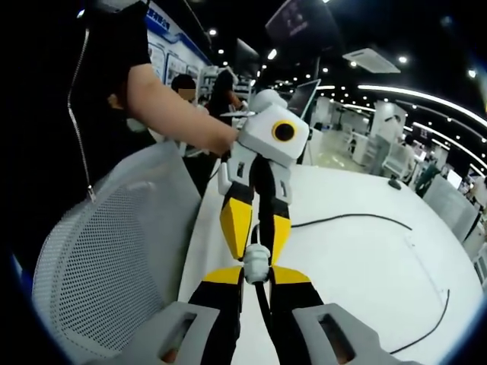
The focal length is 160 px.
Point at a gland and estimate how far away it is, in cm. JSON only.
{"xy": [256, 264], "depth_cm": 10.7}
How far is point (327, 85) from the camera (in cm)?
418.9
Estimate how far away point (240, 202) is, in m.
0.137
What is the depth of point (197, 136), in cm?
28.6
